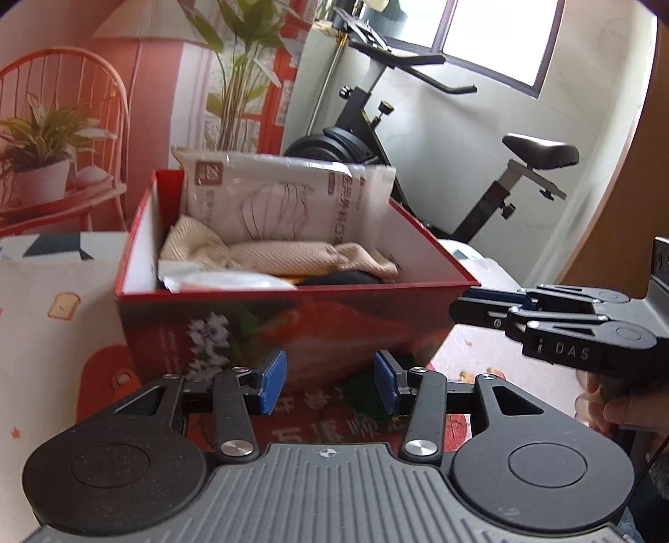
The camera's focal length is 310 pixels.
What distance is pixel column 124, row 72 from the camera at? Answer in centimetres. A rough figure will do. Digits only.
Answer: 42
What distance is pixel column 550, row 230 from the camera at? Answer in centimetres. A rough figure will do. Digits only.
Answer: 89
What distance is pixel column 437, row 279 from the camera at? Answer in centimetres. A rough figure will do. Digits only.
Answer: 31
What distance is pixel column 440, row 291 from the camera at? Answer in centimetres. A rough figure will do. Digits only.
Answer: 24
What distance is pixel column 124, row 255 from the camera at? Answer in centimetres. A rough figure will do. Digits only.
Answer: 17
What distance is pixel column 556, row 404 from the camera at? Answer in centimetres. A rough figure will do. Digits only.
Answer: 32
